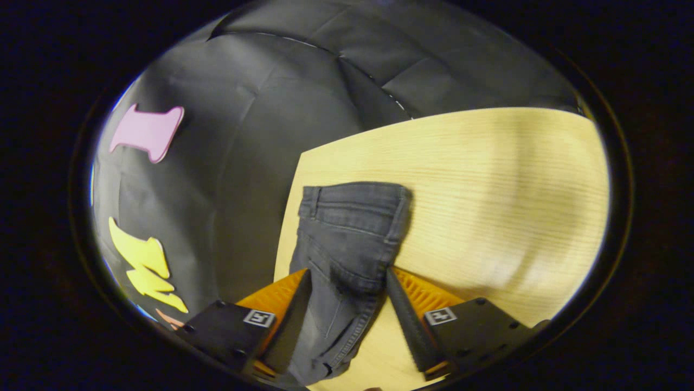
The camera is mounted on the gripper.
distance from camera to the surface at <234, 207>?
37.8cm.
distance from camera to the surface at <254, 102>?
35.1cm.
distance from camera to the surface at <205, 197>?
32.5cm.
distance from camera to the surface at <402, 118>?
62.9cm.
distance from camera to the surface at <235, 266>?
38.6cm.
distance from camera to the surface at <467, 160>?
10.1cm.
